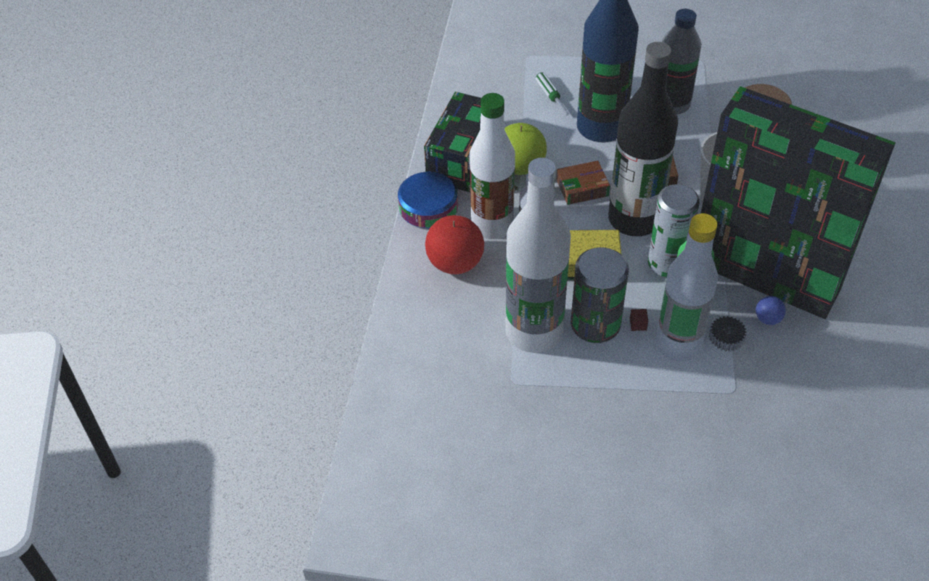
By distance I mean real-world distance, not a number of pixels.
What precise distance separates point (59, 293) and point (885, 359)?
1.93 m

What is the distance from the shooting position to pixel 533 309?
1441mm

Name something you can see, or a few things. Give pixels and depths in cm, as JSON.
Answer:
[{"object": "screwdriver", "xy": [550, 90], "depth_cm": 180.1}, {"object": "box", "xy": [790, 198], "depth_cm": 142.1}]

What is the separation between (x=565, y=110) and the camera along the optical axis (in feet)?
5.84

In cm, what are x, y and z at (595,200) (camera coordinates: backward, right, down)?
(-167.9, 18.8, -13.0)

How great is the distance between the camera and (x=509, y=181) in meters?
1.56

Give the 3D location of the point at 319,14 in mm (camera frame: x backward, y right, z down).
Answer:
(-3359, -416, -794)

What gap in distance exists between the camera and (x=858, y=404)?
1.46 m

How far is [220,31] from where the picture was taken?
10.887 feet

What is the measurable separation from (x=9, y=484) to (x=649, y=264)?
1089 millimetres

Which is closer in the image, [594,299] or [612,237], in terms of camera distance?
[594,299]

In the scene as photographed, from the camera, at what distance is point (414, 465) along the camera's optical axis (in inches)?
55.59

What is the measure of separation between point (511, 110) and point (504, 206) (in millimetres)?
268

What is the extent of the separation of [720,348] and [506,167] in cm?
36.4

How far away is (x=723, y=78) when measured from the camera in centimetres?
183.7

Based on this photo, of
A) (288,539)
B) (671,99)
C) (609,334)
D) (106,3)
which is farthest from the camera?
(106,3)

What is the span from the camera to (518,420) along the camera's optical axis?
1.45m

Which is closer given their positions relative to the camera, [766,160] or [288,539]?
[766,160]
